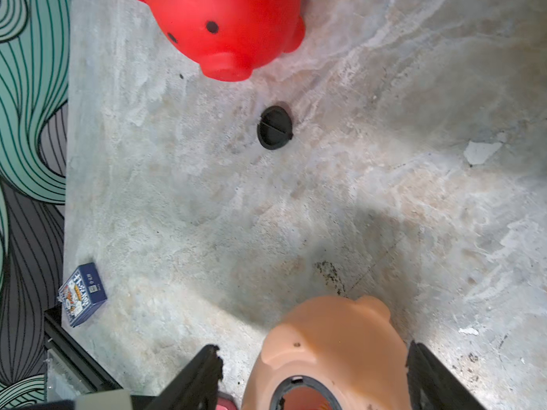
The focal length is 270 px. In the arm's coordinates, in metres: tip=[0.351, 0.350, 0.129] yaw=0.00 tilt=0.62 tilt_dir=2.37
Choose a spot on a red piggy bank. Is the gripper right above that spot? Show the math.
Red piggy bank: at (224, 20)
Spot straight below the gripper: (381, 272)
Error right in the picture ≈ -0.082 m
Error up in the picture ≈ 0.154 m
Picture right, in the arm's axes = (cos(yaw), sin(yaw)) = (cos(0.00), sin(0.00)) = (1.000, 0.000)
Picture up, in the arm's axes = (-sin(yaw), cos(yaw)) = (0.000, 1.000)
Move = error right × picture right + error up × picture up = -0.082 × (1.000, 0.000) + 0.154 × (0.000, 1.000) = (-0.082, 0.154) m
Goal = tip + move = (0.351, 0.350) + (-0.082, 0.154) = (0.269, 0.504) m
Distance to move = √((-0.082)² + 0.154²) = 0.174 m
Lined up (within 0.02 m)? 0.174 ≥ 0.02, so no
